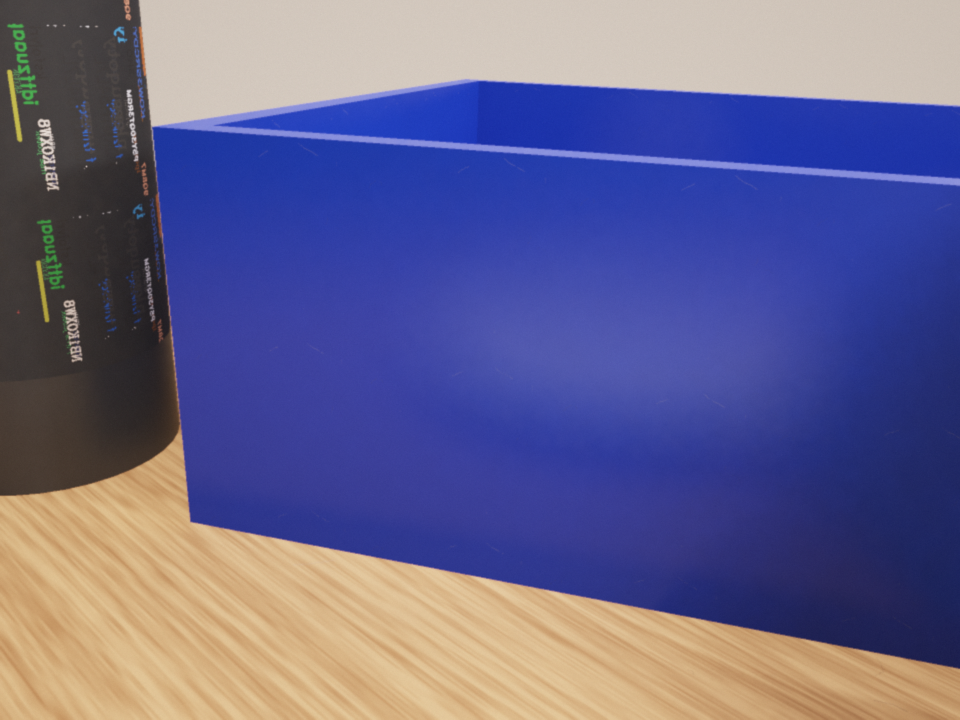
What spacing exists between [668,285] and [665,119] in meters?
0.290

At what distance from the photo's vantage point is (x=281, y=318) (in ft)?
0.773

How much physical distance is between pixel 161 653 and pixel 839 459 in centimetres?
17.3

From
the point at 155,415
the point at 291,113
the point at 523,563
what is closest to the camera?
the point at 523,563

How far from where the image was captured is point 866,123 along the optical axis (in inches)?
17.39

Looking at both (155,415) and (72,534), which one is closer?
(72,534)

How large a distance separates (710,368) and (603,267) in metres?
0.036

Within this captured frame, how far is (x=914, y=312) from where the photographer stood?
192 mm

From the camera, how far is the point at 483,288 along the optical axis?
0.713 ft

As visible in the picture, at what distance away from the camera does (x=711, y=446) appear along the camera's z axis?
216 mm

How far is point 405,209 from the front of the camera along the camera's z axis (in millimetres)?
215

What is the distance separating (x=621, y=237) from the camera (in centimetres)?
20.4

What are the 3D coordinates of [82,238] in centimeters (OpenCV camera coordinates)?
(-12.2, -3.7, 26.4)

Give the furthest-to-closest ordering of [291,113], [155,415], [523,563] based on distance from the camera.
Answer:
[155,415] > [291,113] > [523,563]

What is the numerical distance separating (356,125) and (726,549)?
0.675 ft

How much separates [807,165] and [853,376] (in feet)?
0.950

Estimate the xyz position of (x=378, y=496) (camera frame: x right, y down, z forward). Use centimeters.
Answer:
(-2.9, 3.9, 24.7)

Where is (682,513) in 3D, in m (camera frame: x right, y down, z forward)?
(0.053, 0.040, 0.224)

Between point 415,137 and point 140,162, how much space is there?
0.475ft

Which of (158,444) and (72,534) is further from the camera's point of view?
(158,444)

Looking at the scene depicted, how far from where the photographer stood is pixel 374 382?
23.5cm

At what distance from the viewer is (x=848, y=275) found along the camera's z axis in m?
0.193
